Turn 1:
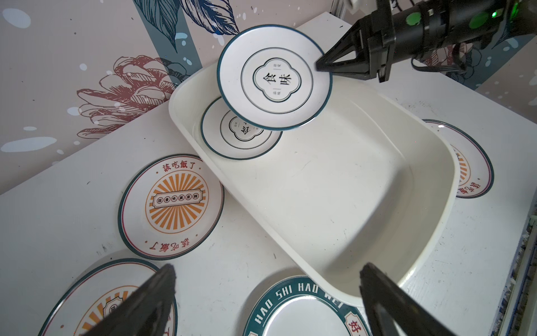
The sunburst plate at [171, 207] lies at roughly 13.5 inches from the camera.
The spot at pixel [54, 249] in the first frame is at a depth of 12.2 inches.
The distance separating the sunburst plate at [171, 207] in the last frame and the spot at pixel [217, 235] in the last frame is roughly 3.9 inches.
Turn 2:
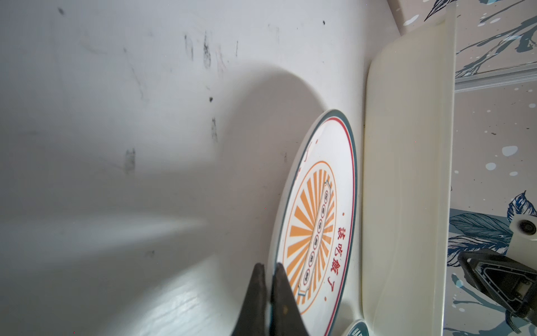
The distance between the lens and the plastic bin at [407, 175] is 8.6 inches.
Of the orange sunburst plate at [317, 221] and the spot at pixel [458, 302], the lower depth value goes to the orange sunburst plate at [317, 221].
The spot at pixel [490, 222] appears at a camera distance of 24.9 inches.
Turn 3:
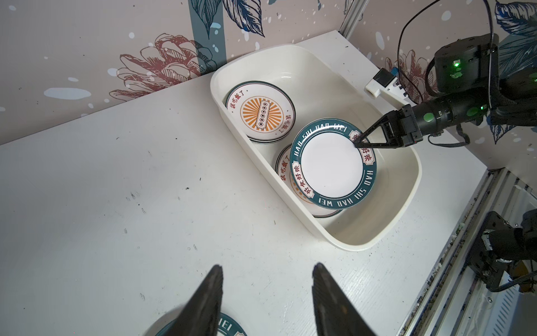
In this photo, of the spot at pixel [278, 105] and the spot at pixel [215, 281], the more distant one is the spot at pixel [278, 105].
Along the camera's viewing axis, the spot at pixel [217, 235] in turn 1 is 12.9 inches out.
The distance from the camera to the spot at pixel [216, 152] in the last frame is 17.2 inches.
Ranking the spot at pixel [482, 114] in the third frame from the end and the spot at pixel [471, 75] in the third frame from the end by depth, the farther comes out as the spot at pixel [471, 75] in the third frame from the end.
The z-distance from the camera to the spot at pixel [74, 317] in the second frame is 2.5 inches.
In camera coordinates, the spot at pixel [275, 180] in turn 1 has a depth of 14.6 inches.
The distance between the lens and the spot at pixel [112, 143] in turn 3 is 15.7 inches.
